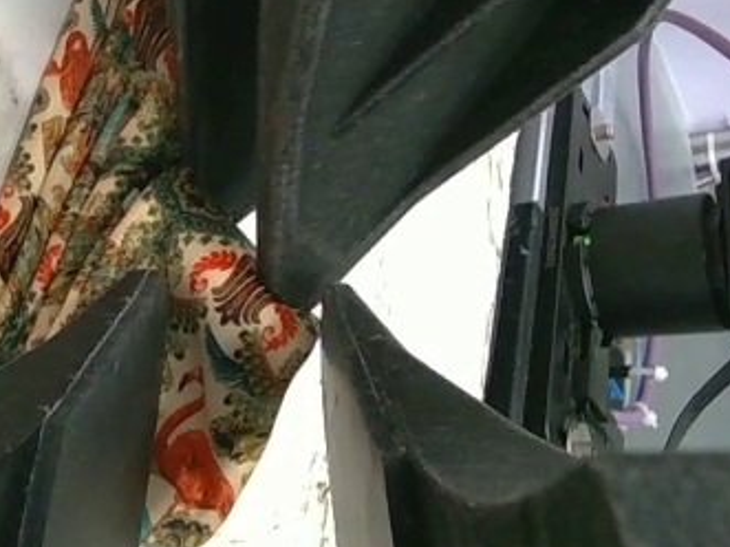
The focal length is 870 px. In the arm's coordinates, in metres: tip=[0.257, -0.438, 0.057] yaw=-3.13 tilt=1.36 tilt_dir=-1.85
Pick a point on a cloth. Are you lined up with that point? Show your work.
Cloth: pixel (100, 206)
Where the gripper would land if lowered vertically: (233, 304)
Gap right in the image ~ -0.011 m
Gap up in the image ~ 0.020 m
Image right, in the arm's axes = (cos(yaw), sin(yaw)) = (cos(-3.13), sin(-3.13)) = (-1.000, -0.012)
Image up, in the arm's axes = (-sin(yaw), cos(yaw)) = (0.012, -1.000)
Move = gap right * image right + gap up * image up = -0.011 * (-1.000, -0.012) + 0.020 * (0.012, -1.000) = (0.011, -0.020) m
Goal = tip + move = (0.257, -0.438) + (0.011, -0.020) = (0.268, -0.458) m
Distance to move = sqrt(0.011**2 + (-0.020)**2) = 0.023 m
Lined up (within 0.02 m)? 0.023 >= 0.02, so no
